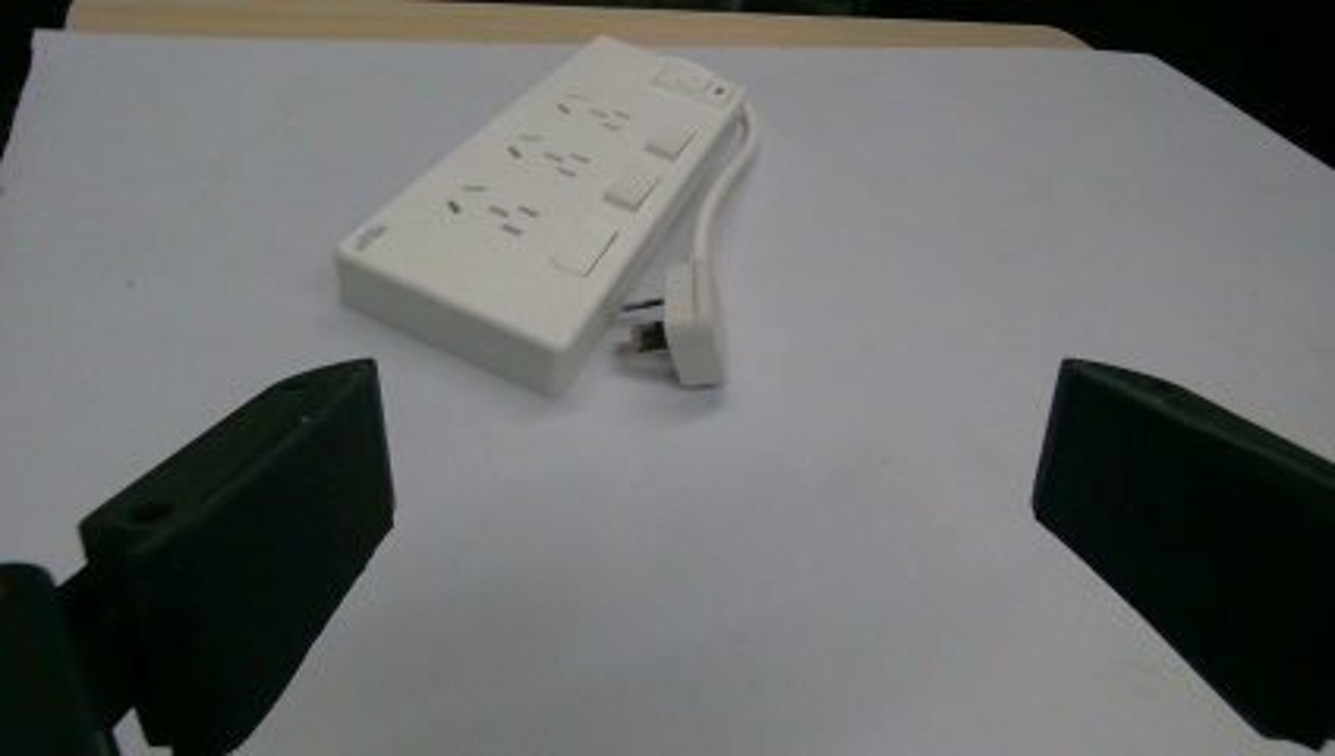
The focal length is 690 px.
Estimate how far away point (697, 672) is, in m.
0.18
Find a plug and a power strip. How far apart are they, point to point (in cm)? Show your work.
Plug: pixel (684, 338), depth ≈ 22.5 cm
Power strip: pixel (499, 259), depth ≈ 23.4 cm
Difference in the image plane ≈ 6.9 cm
Depth difference = 23.4 - 22.5 = 0.9 cm
Straight-line distance = √(difference in the image plane² + depth difference²) = √(6.9² + 0.9²) = 7.0 cm
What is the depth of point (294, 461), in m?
0.07
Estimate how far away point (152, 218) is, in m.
0.25
